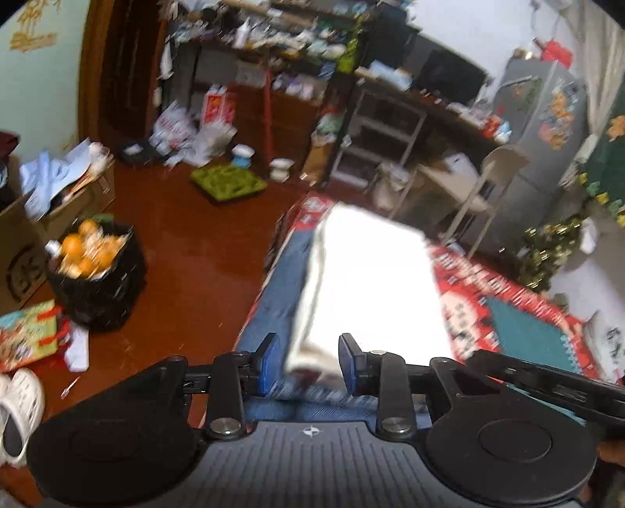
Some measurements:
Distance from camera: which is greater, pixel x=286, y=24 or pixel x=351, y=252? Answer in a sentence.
Pixel x=286, y=24 is further.
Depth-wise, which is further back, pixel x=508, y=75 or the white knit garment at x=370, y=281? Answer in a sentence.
Pixel x=508, y=75 is further.
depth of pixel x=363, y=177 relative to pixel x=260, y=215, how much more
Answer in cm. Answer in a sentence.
It's 55 cm deeper.
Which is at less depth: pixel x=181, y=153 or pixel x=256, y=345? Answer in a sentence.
Pixel x=256, y=345 is the nearer one.
